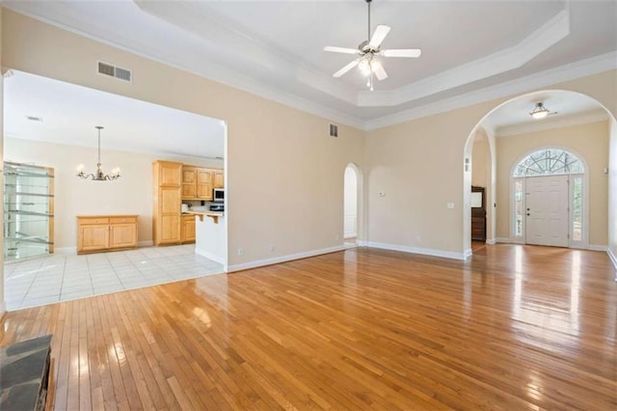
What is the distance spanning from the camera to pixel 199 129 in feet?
17.7

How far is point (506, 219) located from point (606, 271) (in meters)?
3.59

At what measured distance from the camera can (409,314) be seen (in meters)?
2.88

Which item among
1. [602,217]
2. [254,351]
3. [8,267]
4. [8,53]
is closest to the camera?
[254,351]

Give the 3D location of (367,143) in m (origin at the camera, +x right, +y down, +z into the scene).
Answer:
(1.68, -1.77, 7.22)

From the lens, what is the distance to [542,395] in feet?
5.41

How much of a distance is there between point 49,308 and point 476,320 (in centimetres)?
487

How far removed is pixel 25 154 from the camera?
6.13m

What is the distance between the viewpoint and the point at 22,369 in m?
1.54

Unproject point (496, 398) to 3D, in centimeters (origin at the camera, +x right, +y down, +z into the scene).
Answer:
(120, 123, 162)

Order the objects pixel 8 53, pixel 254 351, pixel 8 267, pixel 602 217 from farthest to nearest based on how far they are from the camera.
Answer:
pixel 602 217 → pixel 8 267 → pixel 8 53 → pixel 254 351

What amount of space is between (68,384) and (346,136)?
6422mm

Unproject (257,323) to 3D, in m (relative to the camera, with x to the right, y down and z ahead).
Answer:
(-0.53, 1.24, 2.66)

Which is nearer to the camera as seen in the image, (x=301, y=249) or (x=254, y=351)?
(x=254, y=351)

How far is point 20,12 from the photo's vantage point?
2.82 m

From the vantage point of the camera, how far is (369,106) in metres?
6.00

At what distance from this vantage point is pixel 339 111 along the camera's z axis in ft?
20.8

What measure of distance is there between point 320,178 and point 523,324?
172 inches

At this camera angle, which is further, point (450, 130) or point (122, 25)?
point (450, 130)

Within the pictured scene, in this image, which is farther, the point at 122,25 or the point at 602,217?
the point at 602,217

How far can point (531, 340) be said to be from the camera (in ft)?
7.57

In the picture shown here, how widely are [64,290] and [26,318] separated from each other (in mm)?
990

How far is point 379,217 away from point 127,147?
738cm
